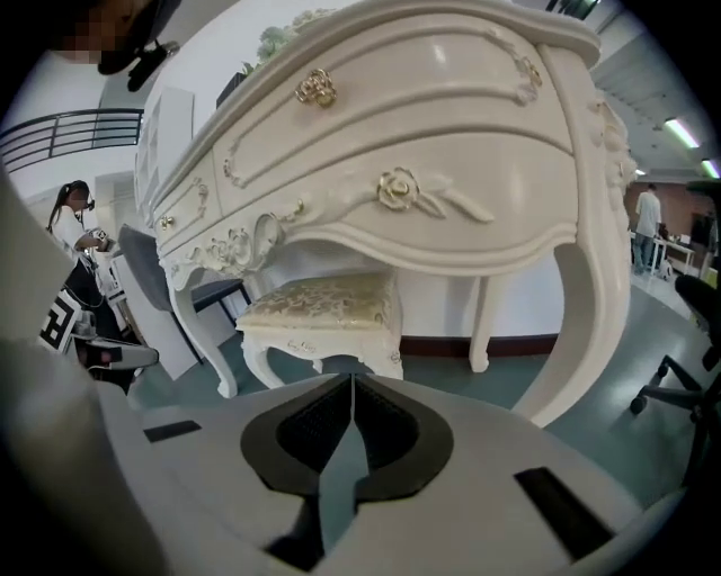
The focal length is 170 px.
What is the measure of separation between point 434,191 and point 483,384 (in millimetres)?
665

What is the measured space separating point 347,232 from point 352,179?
0.04m

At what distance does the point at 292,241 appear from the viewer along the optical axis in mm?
167

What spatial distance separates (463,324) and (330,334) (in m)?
0.52

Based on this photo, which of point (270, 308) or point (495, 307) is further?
point (495, 307)

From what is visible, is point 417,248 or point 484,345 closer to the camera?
point 417,248

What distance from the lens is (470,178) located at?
0.08 metres

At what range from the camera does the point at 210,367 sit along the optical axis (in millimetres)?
756

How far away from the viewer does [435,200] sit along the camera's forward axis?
9.4cm

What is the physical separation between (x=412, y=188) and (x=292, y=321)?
11.19 inches

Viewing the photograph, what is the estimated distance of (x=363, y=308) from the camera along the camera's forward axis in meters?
0.28

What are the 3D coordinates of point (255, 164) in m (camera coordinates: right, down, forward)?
(-0.112, -0.138, 0.147)

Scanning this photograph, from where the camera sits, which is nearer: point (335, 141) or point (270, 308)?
point (335, 141)

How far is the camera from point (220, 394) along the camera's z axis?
1.924ft

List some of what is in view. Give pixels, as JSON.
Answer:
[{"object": "person", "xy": [73, 219]}]

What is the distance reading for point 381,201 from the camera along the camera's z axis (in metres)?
0.11

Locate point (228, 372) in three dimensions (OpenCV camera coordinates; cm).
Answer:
(-51.6, 33.7, 54.8)

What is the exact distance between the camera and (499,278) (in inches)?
14.94
